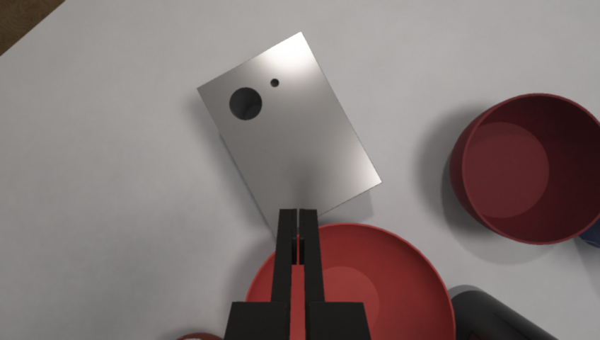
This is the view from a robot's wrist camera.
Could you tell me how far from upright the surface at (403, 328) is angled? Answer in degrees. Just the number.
54
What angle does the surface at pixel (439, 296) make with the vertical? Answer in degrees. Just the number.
24
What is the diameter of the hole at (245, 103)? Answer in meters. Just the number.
0.026
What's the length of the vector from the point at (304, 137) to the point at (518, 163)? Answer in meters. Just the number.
0.210
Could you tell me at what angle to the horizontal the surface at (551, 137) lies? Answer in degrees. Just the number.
67
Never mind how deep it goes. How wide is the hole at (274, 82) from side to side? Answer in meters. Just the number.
0.007
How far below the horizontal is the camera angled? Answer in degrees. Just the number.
88
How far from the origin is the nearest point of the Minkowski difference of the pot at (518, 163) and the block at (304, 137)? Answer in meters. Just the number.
0.064
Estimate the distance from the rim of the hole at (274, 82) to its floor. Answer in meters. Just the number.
0.010
